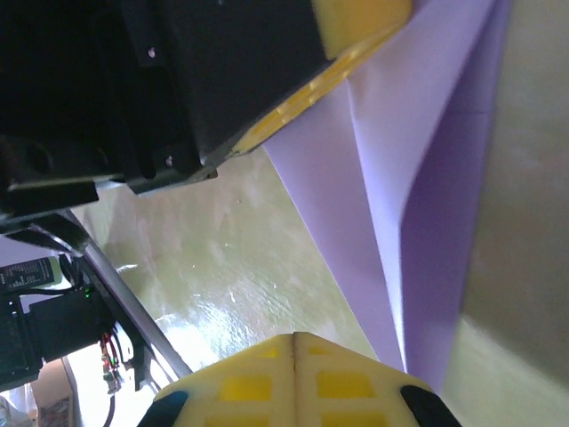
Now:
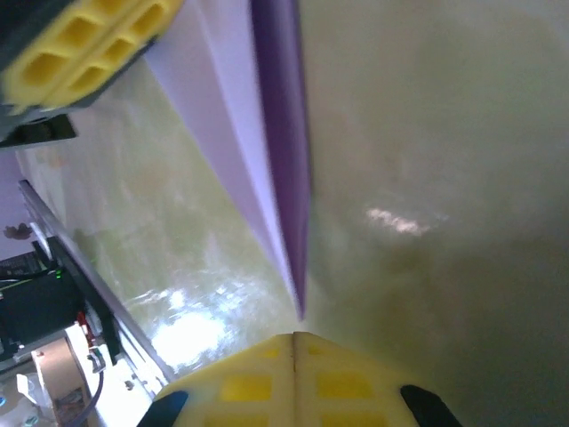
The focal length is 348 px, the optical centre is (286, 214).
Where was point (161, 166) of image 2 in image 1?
[278, 249]
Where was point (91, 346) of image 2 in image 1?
[112, 368]
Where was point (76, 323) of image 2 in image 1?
[99, 343]
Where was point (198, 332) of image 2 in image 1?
hidden
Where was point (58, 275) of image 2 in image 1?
[86, 293]
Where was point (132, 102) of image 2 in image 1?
[256, 187]
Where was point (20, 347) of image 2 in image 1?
[44, 363]
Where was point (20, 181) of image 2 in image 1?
hidden
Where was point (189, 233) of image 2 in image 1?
[299, 312]
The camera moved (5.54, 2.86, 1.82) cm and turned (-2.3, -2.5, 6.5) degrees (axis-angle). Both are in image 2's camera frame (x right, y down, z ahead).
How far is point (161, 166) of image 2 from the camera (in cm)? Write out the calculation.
Match in image 1: (278, 249)
Lens distortion: small
Corrected for the turn = (278, 249) rotated by (2.3, 2.5, -6.5) degrees = (296, 235)
Parallax in x = 296 − 161 = 135 px
Pixels from centre = 296 − 286 = 10 px
Depth = (focal length × move right − pixels from centre × move ahead) ÷ parallax = (348 × 5.54 − 10 × 1.82) ÷ 135 = (1927.92 − 18.2) ÷ 135 = 1909.72 ÷ 135 = 14.1 cm
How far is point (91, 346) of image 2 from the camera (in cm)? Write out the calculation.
Match in image 1: (112, 368)
Lens distortion: small
Corrected for the turn = (112, 368) rotated by (2.3, 2.5, -6.5) degrees = (150, 366)
Parallax in x = 150 − 91 = 59 px
Pixels from centre = 150 − 286 = -136 px
Depth = (focal length × move right − pixels from centre × move ahead) ÷ parallax = (348 × 5.54 − (-136) × 1.82) ÷ 59 = (1927.92 − (-247.52)) ÷ 59 = 2175.44 ÷ 59 = 36.9 cm
